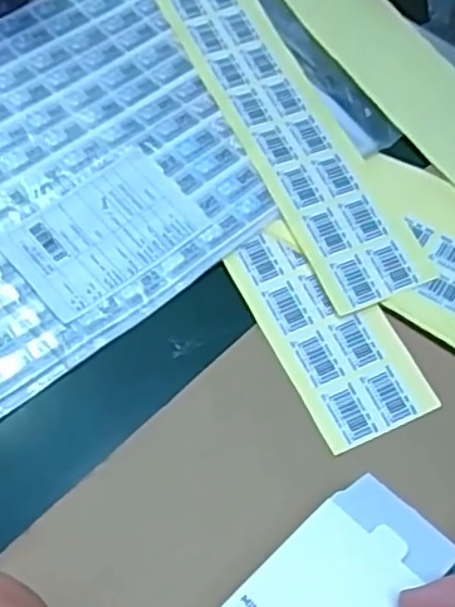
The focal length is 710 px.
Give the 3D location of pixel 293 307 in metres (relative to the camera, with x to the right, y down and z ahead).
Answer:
(0.035, 0.002, 0.373)

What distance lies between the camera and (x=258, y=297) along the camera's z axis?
37.4 centimetres

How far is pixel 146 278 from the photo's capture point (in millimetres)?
378

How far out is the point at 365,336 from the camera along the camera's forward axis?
36.5 cm

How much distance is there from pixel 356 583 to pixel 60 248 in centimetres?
23.1

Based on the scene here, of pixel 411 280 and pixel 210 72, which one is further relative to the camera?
pixel 210 72

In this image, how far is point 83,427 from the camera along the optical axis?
0.340 m

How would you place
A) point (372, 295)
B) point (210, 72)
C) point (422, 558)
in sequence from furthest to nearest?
point (210, 72) → point (372, 295) → point (422, 558)

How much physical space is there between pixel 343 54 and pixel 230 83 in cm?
8.3

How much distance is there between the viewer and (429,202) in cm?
40.8

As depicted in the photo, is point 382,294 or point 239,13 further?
point 239,13

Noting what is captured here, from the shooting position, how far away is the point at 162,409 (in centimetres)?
34.2

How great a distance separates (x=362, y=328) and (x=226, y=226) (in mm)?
93

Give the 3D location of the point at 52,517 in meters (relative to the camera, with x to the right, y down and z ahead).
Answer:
(-0.080, 0.097, 0.312)

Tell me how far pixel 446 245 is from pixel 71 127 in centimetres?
22.7

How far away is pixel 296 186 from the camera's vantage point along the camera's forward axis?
406 mm

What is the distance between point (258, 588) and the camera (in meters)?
0.276

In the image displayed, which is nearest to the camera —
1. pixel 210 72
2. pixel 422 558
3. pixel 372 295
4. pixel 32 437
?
pixel 422 558

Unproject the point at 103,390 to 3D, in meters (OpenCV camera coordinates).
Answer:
(-0.062, 0.043, 0.350)

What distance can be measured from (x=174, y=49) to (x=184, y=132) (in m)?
0.070

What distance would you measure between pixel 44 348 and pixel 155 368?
5.7 centimetres

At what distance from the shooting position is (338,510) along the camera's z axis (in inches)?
11.55
